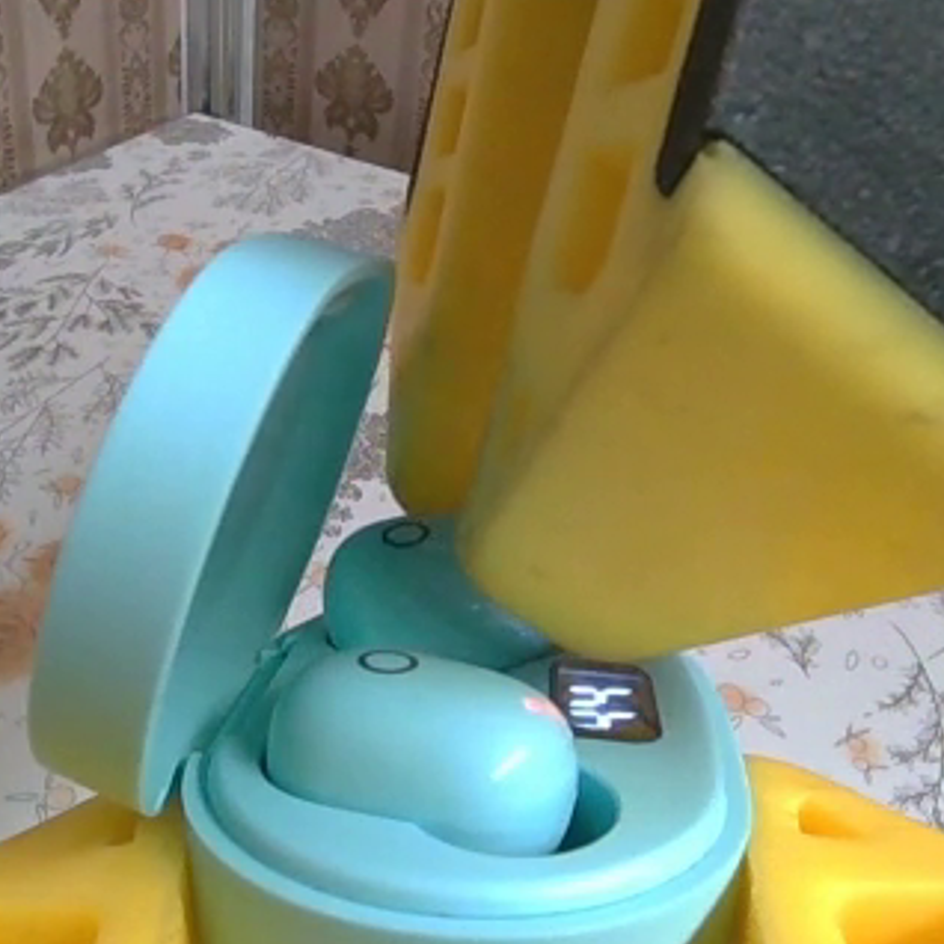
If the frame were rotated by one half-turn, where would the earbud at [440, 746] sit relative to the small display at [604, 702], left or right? right
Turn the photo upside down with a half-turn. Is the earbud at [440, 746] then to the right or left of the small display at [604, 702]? right
